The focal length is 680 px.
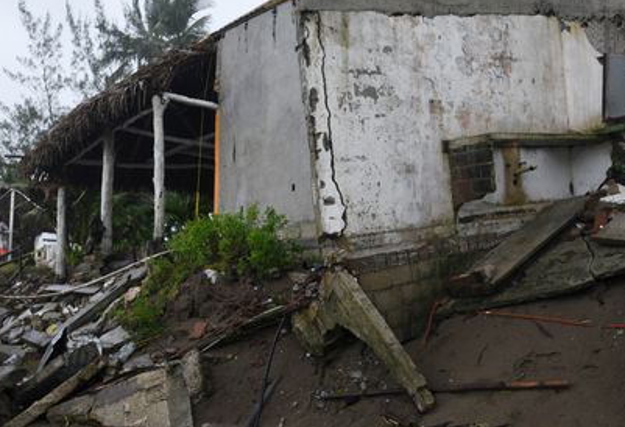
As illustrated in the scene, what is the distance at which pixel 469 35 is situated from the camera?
24.9 ft

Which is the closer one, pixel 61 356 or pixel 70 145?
pixel 61 356

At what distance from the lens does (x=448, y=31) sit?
24.0 feet

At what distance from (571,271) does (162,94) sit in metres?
6.57

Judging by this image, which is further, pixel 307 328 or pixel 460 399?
pixel 307 328

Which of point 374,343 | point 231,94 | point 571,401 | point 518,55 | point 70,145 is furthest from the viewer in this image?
point 70,145

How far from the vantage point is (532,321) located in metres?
5.72

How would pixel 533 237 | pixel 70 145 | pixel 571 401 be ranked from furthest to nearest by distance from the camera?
pixel 70 145
pixel 533 237
pixel 571 401

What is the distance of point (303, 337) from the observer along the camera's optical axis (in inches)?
246

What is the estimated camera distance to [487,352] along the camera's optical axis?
218 inches

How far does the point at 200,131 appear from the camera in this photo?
12107 mm

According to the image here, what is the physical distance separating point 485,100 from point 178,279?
165 inches

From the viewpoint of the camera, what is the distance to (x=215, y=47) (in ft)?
32.9

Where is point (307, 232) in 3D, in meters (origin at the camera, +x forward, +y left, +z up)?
(8.48, 0.05, -0.25)

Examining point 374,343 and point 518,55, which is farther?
point 518,55

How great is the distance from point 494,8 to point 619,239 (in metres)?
2.93

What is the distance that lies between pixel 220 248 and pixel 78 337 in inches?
81.5

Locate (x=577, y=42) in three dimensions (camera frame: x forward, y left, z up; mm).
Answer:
(9761, -3845, 2462)

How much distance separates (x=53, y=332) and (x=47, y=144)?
175 inches

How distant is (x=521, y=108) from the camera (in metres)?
8.17

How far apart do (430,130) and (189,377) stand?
341cm

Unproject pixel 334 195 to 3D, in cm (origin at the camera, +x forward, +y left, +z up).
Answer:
(601, -20, 15)

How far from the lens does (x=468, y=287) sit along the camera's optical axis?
6.34 m
